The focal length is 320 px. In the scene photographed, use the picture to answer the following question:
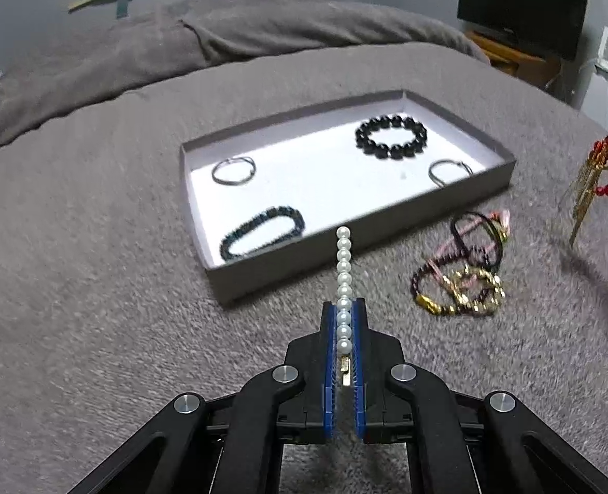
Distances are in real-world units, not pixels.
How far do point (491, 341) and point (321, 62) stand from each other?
2.000 feet

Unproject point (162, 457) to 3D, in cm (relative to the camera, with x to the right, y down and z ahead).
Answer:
(-3.2, 4.5, 5.2)

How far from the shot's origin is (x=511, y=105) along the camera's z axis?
1.359 ft

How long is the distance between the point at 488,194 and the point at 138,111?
566mm

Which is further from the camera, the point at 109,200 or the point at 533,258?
the point at 109,200

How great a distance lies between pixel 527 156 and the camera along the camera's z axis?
30.3 cm

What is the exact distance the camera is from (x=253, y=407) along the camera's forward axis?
0.068m

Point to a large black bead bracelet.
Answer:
(391, 136)

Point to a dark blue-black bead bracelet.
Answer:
(263, 233)

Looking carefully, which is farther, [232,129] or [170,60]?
[170,60]

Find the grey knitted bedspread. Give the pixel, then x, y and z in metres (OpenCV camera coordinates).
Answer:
(86, 306), at (-0.183, 0.050, 0.219)

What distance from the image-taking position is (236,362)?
0.183 meters

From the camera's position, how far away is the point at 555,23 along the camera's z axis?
0.737 m

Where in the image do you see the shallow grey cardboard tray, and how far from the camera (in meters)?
[359,244], 0.226 meters

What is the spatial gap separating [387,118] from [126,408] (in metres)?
0.386

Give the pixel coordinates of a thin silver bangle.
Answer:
[234, 170]

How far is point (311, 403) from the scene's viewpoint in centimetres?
7.2

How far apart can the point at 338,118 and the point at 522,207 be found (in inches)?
9.18

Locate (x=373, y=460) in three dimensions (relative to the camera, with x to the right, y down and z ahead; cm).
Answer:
(3.3, 11.3, 13.7)

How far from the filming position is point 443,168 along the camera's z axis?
29.7 centimetres

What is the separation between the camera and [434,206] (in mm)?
235

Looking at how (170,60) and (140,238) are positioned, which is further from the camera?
(170,60)
